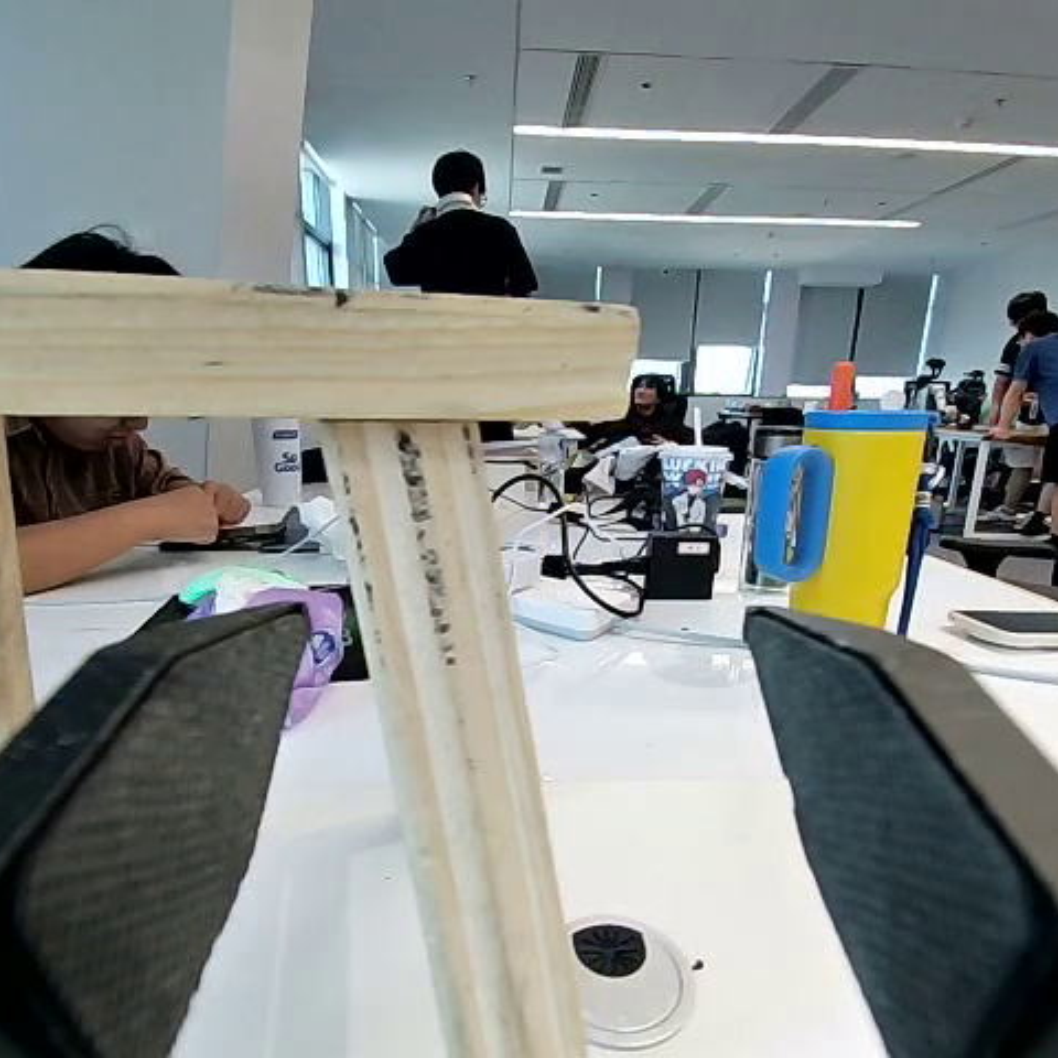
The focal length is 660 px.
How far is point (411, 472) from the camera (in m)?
0.151
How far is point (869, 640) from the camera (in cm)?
7.3
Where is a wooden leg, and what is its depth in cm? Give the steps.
Pixel: (428, 578)
Edges: (389, 752), (527, 725)
Size in pixels = √((527 − 389)² + (752 − 725)²) = 141 px
Physical size ≈ 3.5 cm
Distance = focal length × physical size / size in pixels = 660 × 3.5 / 141 = 16.4 cm
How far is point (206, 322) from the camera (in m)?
0.123
